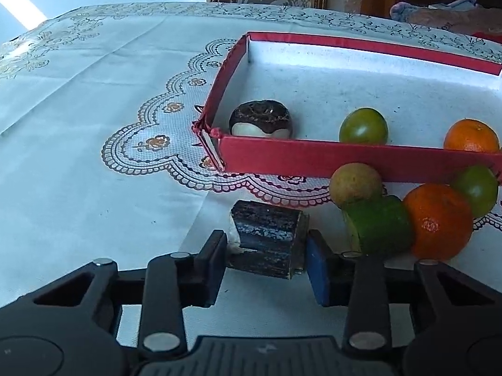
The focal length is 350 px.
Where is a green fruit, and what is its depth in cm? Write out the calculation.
Location: (364, 127)
Edges: (341, 126), (387, 126)
Size in pixels = 387 - 341 = 46 px
Physical size: about 3.1 cm
Distance = focal length * physical size / size in pixels = 350 * 3.1 / 46 = 23.6 cm
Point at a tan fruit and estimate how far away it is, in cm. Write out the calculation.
Location: (353, 182)
Edges: (329, 190), (379, 175)
Size in pixels = sqrt((379 - 329)^2 + (190 - 175)^2) = 52 px
Physical size: about 3.0 cm
Distance = focal length * physical size / size in pixels = 350 * 3.0 / 52 = 20.2 cm
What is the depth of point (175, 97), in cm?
30.2
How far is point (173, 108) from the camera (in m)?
0.29
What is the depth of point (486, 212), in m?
0.18
